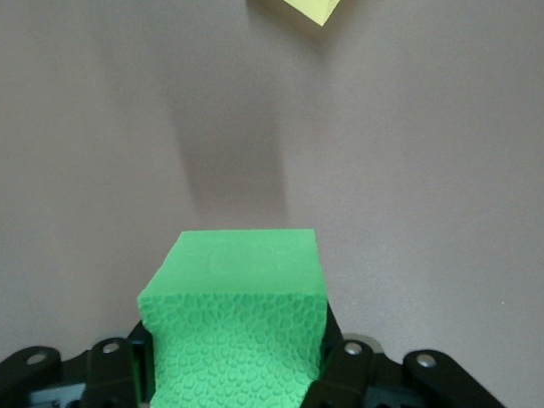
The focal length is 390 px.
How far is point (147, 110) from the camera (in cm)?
27.1
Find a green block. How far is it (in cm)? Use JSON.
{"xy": [234, 305], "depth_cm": 11.8}
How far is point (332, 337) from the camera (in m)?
0.124
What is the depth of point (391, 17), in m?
0.248
